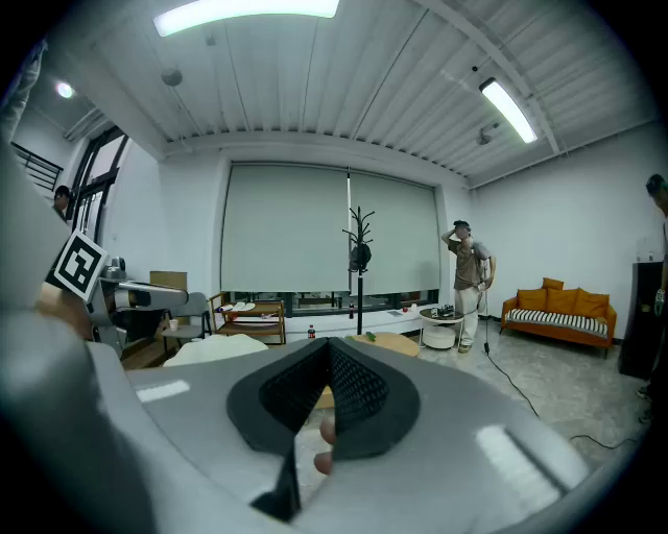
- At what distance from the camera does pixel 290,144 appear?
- approximately 172 centimeters
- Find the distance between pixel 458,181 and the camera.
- approximately 232 centimeters
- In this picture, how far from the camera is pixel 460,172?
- approximately 228 centimeters
